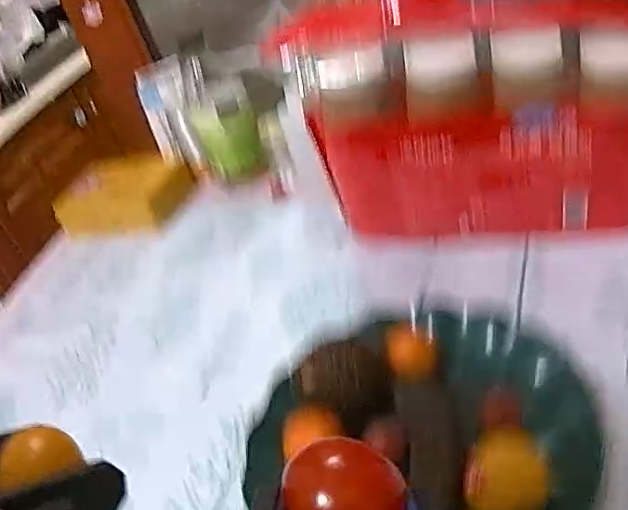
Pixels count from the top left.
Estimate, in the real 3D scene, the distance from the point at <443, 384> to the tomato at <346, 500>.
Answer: ~12.0 inches
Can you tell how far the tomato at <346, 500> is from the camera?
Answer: ~4.1 inches
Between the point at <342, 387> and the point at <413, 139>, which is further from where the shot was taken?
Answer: the point at <413, 139>
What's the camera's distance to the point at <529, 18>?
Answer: ~14.5 inches
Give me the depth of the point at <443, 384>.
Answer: ~15.5 inches
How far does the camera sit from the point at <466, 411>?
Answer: ~14.5 inches
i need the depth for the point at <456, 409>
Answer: ~14.7 inches
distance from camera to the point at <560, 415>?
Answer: ~13.2 inches
